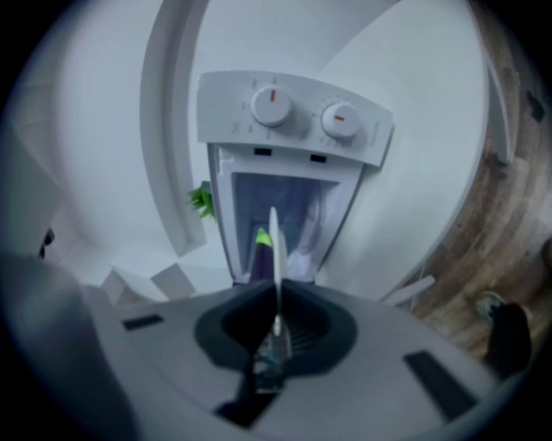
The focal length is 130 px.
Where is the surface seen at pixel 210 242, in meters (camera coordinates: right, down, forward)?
(-0.483, 0.177, 0.852)

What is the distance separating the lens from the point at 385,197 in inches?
5.91

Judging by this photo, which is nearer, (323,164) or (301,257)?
(323,164)

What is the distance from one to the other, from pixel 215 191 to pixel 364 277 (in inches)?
10.81

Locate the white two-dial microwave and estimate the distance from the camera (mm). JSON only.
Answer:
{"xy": [293, 117], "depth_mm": 117}

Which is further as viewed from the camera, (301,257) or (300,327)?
(301,257)

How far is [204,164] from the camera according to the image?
0.587 metres

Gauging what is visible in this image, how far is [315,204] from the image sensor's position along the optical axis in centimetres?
29.4

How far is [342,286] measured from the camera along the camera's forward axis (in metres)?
0.229

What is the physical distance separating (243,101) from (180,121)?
0.668m

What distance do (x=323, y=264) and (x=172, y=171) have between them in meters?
0.838

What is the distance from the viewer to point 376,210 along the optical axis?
0.166 meters

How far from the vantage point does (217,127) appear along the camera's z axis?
116 millimetres

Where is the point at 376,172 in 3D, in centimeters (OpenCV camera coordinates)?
(14.7, -6.7, 16.2)

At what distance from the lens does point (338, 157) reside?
178mm

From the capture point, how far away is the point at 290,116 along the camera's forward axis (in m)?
0.117

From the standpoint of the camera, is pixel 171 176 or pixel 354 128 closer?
pixel 354 128

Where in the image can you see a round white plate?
(274, 233)

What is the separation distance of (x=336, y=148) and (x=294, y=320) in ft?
0.597
